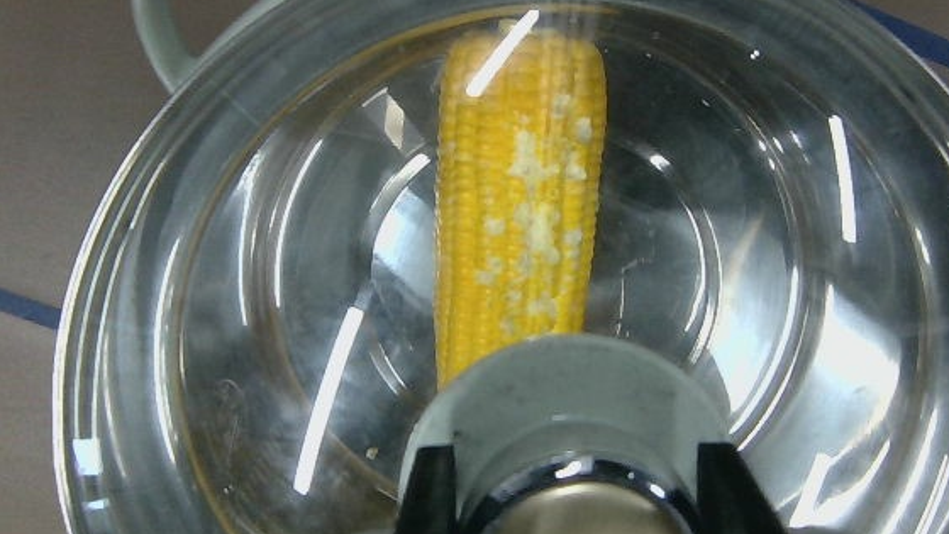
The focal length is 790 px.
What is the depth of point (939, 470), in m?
0.212
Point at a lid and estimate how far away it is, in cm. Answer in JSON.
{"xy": [812, 236], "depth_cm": 26.1}
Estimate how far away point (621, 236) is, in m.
0.295
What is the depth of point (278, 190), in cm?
25.5
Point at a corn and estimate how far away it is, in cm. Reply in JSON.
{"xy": [522, 105], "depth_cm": 21.9}
